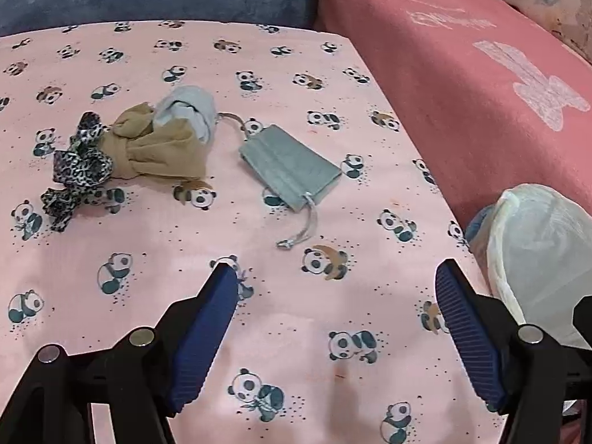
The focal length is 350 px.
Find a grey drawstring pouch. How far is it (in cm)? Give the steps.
Pixel: (290, 167)
Edge pixels: (268, 191), (335, 164)
Size in pixels = sqrt((335 - 268)^2 + (191 - 164)^2) = 72 px
Actual size: about 6.1 cm
Depth = focal length * actual size / size in pixels = 350 * 6.1 / 72 = 29.7 cm
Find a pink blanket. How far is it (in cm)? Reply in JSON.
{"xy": [532, 121], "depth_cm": 44.9}
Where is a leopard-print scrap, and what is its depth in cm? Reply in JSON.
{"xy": [79, 172], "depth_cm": 19.6}
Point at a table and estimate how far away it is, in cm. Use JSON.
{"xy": [117, 315], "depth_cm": 18.5}
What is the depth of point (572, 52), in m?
0.847
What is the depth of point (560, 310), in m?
0.410
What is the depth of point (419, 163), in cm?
36.8
